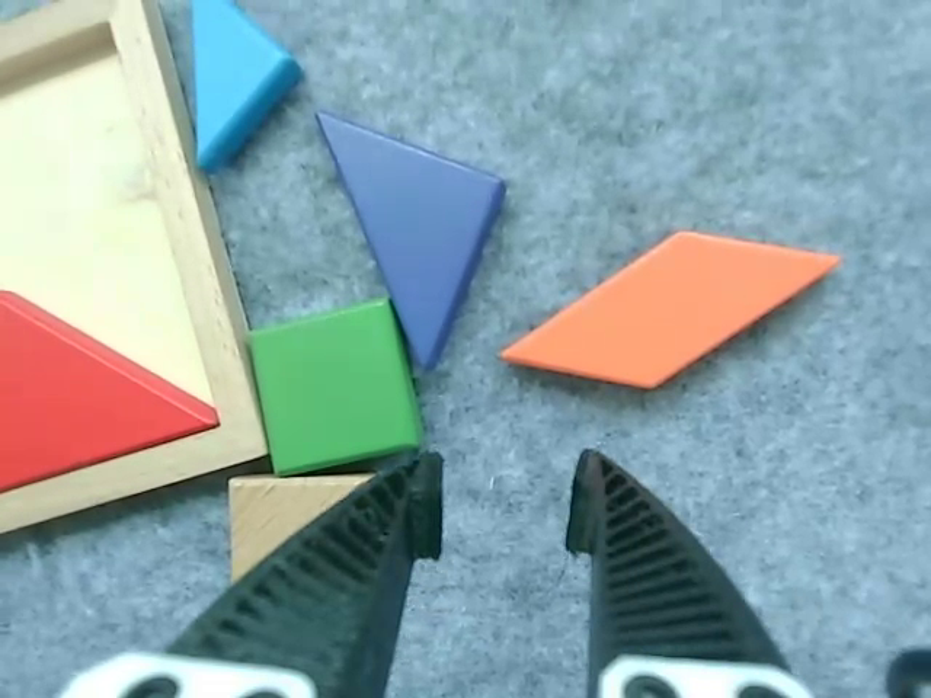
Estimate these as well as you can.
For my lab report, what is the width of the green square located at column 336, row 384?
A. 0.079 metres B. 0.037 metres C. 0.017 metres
B
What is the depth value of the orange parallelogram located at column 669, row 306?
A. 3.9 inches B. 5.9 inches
B
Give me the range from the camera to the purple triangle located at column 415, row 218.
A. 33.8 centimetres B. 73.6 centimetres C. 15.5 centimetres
C
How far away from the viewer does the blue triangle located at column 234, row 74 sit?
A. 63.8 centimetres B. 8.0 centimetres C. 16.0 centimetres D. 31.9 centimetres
C
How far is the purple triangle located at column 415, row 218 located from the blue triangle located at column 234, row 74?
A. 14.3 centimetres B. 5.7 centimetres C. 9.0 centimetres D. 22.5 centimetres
B
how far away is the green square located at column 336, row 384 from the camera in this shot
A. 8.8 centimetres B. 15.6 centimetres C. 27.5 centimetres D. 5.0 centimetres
B
